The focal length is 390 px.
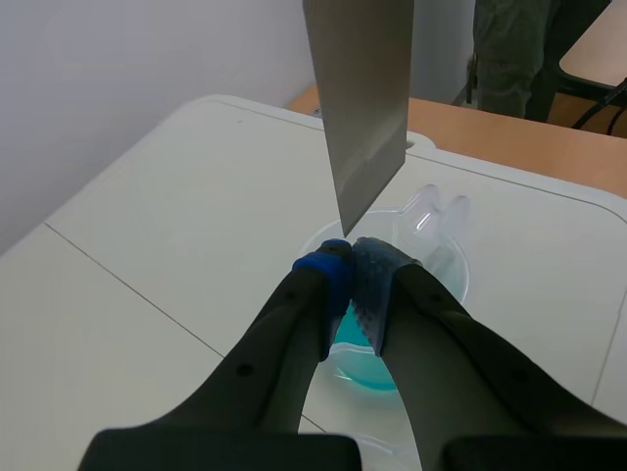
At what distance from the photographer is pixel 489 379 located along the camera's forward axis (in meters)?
0.07

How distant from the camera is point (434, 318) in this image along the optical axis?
3.25 inches

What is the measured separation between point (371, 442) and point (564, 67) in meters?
0.84

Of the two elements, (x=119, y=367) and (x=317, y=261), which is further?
(x=119, y=367)

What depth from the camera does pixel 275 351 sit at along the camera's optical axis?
0.07m

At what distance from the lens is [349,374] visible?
254mm

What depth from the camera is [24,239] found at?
43.7 cm

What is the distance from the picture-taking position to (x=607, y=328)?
9.76 inches

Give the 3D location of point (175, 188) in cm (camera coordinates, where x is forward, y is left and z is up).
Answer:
(43.8, 16.1, 6.2)

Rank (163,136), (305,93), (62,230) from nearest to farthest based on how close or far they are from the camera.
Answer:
(62,230) → (163,136) → (305,93)

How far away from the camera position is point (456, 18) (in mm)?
1224

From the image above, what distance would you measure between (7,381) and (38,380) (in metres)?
0.03

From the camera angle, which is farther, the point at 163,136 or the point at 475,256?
the point at 163,136

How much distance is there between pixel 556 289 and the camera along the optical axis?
27.1 centimetres

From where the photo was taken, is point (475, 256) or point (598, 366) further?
point (475, 256)

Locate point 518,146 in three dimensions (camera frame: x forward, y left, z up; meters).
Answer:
(0.652, -0.344, 0.164)

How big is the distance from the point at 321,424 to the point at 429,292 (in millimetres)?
191

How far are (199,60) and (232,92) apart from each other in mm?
88

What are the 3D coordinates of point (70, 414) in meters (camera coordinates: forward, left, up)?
(0.293, 0.190, -0.132)

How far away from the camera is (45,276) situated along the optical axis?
393 millimetres

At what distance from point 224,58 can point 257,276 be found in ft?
1.68

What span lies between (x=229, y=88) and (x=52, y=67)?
0.951 feet

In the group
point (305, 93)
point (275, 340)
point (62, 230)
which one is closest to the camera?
point (275, 340)
